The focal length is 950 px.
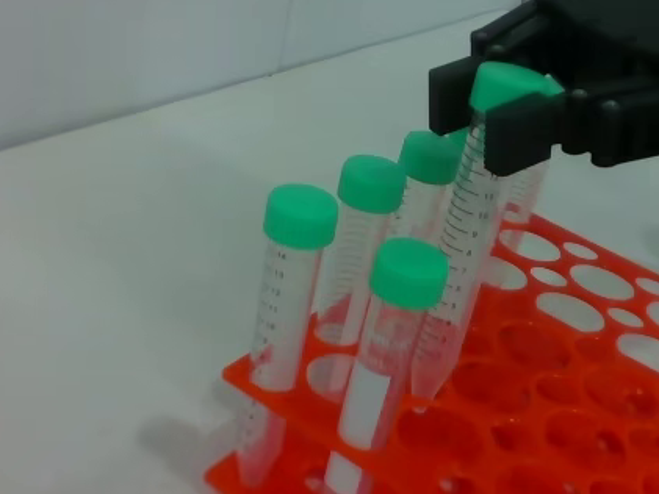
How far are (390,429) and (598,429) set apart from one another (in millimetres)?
86

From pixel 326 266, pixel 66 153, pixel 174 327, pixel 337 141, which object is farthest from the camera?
pixel 337 141

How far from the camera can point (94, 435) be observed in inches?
12.66

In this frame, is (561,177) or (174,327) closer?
(174,327)

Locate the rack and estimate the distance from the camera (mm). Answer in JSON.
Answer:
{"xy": [622, 483], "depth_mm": 288}

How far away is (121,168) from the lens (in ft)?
1.59

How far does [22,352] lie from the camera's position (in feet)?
1.15

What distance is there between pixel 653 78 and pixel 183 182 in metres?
0.28

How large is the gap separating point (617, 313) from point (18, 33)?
0.30m

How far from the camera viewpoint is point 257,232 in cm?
45.9

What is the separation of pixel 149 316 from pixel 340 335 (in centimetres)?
10.6

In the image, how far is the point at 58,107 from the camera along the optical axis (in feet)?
1.64

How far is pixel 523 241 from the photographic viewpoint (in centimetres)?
43.6

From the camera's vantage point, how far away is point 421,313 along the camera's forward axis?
0.25 meters

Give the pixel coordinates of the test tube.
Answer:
[457, 254]

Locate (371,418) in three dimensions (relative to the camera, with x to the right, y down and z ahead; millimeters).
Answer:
(12, 48, 267)

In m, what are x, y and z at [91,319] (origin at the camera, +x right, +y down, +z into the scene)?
(-0.092, 0.028, 0.375)

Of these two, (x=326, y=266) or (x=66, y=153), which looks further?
(x=66, y=153)

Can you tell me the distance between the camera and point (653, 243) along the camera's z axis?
1.805ft
